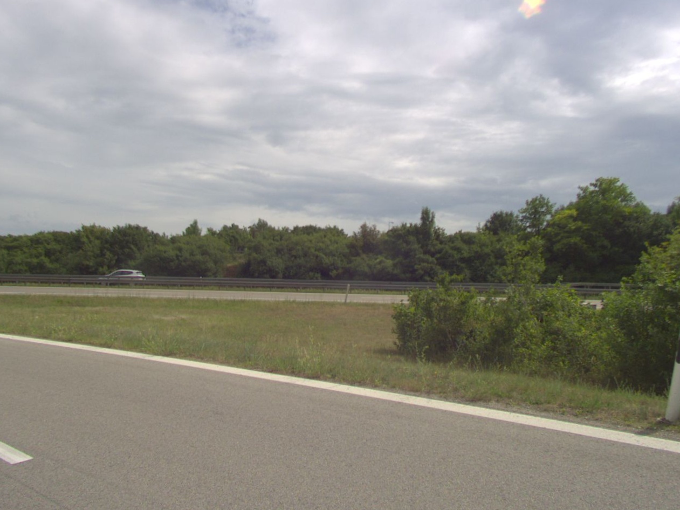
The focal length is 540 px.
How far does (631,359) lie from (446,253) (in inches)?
1936

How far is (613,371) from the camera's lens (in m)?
11.3

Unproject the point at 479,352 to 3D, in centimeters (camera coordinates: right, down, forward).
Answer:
(352, 242, 1404)

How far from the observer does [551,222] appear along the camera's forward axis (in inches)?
2399

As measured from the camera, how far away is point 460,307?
14272 millimetres

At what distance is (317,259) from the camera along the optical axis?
203 feet

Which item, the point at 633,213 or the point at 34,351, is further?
the point at 633,213

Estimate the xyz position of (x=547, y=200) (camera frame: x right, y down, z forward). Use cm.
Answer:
(2318, -594, 6259)

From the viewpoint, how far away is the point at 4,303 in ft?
88.3

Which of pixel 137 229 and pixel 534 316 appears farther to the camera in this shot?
pixel 137 229

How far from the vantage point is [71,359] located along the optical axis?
8727 mm

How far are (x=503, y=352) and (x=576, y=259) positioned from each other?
51.7m

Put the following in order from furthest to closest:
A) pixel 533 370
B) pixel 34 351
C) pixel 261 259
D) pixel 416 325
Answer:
pixel 261 259, pixel 416 325, pixel 533 370, pixel 34 351

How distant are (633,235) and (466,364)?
52514 millimetres

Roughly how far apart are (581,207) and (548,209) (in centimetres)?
338

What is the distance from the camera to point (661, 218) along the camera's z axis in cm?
5842

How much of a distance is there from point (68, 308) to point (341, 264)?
37.4m

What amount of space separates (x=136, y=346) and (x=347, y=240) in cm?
5679

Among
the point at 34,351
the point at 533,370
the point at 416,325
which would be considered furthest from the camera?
the point at 416,325

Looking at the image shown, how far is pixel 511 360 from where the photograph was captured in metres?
13.5

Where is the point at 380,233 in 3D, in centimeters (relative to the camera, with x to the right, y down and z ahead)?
(480, -247, 6500)

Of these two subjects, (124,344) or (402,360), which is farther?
(402,360)

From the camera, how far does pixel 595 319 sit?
45.6ft
